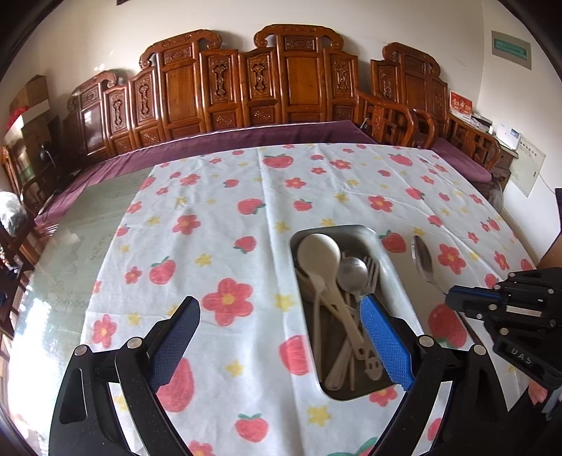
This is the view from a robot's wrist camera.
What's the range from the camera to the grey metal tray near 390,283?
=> 23.9 cm.
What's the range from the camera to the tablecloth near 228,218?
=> 38.4 cm.
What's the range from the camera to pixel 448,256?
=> 30.7 cm.
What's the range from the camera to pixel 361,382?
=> 19.0 cm.
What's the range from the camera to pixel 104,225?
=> 39.2 cm.
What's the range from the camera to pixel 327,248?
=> 28.1 cm.
